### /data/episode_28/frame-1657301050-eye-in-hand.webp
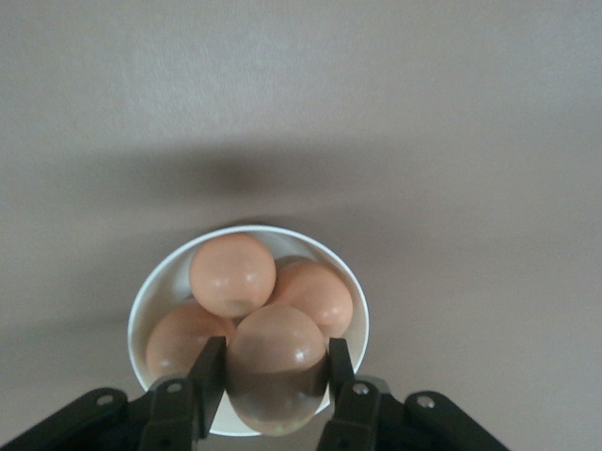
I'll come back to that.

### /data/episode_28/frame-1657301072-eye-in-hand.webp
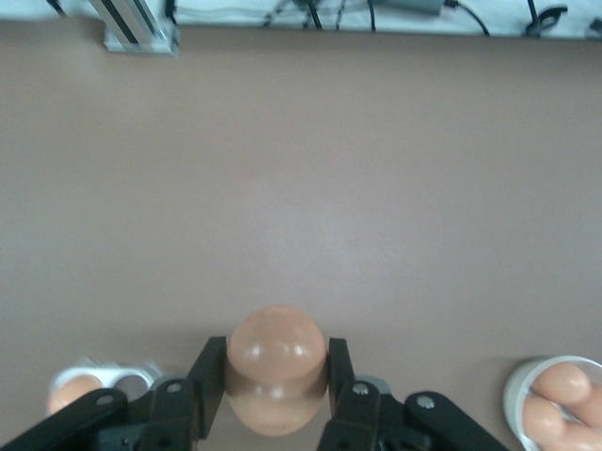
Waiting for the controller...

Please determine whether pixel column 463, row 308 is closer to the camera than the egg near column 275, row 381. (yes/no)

No.

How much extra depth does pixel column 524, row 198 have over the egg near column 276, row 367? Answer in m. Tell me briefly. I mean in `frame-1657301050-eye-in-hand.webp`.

Around 0.10 metres, I think.

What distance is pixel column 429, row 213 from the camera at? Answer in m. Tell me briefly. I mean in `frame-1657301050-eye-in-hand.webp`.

Somewhere near 0.23 metres.

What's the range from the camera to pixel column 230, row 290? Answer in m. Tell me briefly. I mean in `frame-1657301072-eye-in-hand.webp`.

The depth is 0.41 metres.

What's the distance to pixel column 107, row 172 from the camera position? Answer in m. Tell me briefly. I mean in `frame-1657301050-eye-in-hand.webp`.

The depth is 0.19 metres.

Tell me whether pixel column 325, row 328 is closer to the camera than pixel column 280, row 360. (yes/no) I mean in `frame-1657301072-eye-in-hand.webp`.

No.

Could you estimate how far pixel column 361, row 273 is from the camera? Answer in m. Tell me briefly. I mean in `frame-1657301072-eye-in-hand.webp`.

Around 0.42 metres.

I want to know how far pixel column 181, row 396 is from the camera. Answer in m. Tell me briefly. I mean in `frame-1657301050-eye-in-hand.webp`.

0.11 metres.

